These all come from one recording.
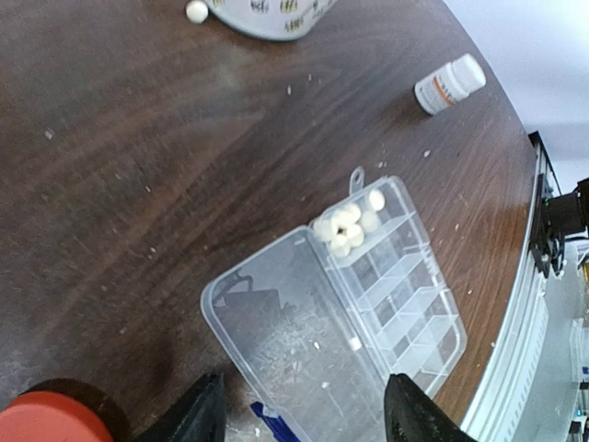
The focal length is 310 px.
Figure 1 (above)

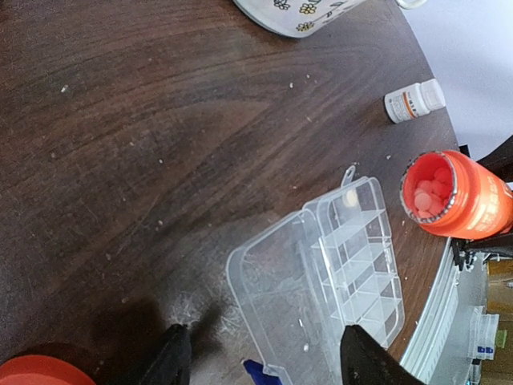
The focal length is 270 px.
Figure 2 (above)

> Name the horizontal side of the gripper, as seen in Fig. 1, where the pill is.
left
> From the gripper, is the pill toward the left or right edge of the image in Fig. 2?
right
